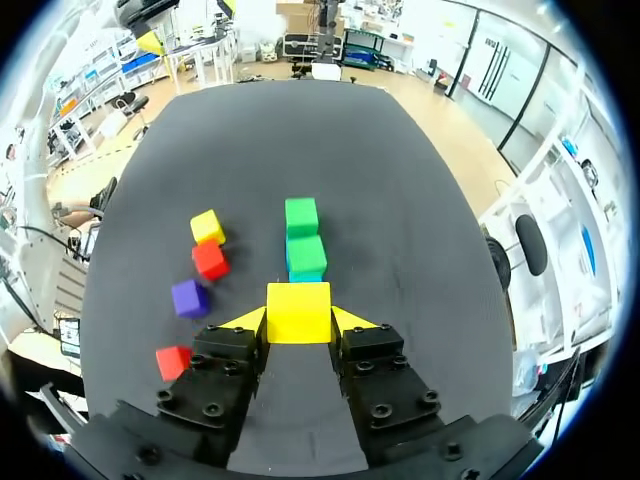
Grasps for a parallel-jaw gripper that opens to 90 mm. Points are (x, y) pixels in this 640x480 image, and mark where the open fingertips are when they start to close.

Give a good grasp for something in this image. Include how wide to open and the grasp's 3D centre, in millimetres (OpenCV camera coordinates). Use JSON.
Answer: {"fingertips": [[168, 307], [223, 295]], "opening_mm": 71, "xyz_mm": [-121, 76, 198]}

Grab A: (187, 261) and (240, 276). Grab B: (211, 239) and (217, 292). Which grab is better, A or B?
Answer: A

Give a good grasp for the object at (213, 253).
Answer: [[183, 270], [248, 257]]

